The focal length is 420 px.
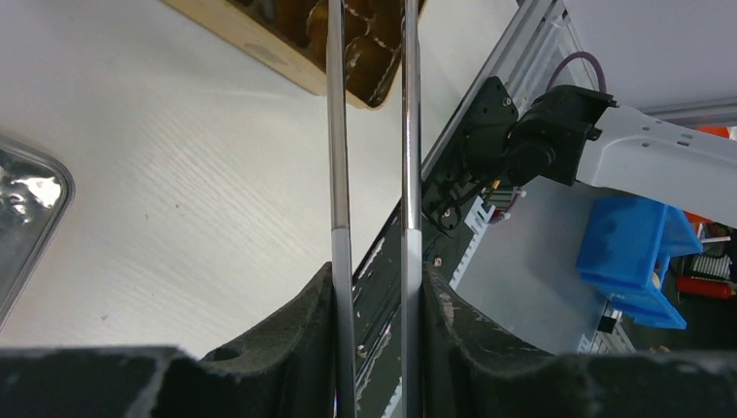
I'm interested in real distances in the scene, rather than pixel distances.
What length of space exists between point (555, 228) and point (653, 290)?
15.7 cm

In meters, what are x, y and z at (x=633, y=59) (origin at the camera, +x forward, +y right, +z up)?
(0.617, 0.400, 0.225)

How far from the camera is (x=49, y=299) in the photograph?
258 mm

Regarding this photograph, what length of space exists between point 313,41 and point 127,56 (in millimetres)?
128

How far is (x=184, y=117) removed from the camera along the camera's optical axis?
30.0 centimetres

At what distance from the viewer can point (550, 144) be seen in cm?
36.9

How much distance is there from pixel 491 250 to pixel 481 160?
13.6 cm

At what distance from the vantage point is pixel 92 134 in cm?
26.8

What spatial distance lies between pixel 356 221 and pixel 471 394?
1.141ft

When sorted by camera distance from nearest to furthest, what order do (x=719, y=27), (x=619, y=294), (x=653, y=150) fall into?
(x=653, y=150), (x=719, y=27), (x=619, y=294)

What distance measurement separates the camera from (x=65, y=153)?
259 mm

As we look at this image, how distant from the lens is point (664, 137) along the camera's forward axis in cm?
32.9

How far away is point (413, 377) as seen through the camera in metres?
0.11

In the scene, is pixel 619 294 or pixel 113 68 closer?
pixel 113 68

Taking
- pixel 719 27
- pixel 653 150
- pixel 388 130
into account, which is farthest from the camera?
pixel 719 27

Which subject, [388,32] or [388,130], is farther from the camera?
[388,130]

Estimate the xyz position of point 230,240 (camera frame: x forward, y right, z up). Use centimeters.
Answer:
(32.4, -10.5, -2.4)

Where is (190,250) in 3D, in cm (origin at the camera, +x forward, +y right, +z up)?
(30.7, -12.8, -3.0)

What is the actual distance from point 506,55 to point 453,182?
0.636ft

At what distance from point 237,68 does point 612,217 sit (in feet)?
1.96

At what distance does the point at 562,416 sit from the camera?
0.03m

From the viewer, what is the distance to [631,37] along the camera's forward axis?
0.59m

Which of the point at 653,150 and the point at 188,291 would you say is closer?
the point at 188,291
